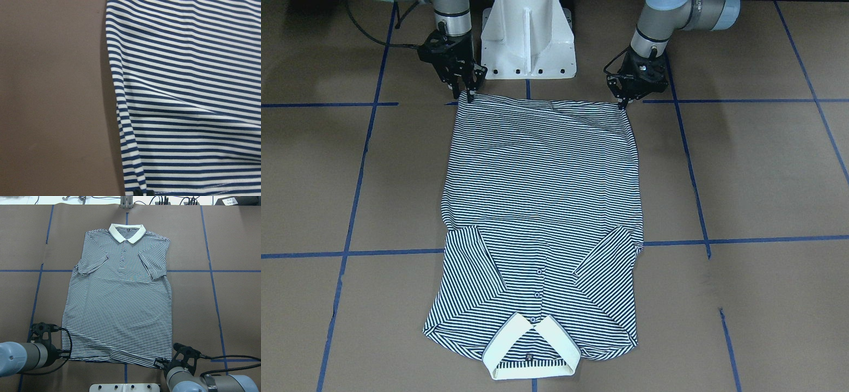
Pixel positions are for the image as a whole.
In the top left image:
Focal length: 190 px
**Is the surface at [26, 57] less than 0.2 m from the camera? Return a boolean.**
true

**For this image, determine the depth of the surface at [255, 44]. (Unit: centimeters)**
It's about 20.7 cm away.

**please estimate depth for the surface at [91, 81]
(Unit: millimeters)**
Roughly 172 mm from the viewpoint.

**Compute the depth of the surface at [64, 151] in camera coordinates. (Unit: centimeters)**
Around 16.3 cm.

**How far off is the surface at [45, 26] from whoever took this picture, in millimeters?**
Maybe 173 mm.

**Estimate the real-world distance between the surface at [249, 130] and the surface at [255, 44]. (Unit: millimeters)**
They're about 97 mm apart.

